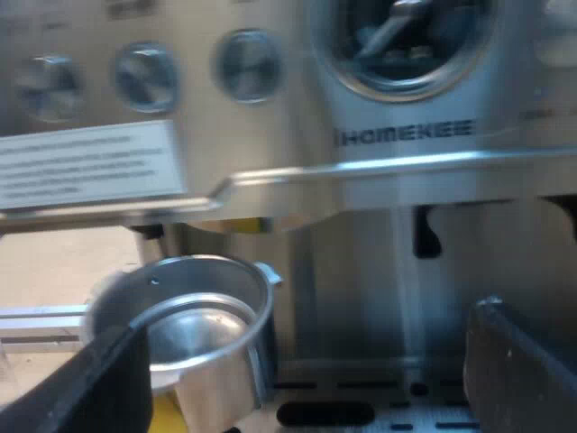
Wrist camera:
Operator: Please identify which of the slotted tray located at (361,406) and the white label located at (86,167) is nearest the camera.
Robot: The white label, by the look of it.
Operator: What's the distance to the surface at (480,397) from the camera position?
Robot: About 0.103 meters from the camera.
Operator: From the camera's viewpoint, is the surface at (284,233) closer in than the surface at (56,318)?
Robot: yep
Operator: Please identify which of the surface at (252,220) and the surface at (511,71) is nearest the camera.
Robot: It looks like the surface at (511,71) is nearer.
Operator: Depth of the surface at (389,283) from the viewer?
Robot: It's about 0.326 meters away.
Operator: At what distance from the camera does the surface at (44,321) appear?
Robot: Close to 0.488 meters.
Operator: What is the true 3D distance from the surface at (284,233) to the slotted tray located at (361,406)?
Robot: Around 0.109 meters.
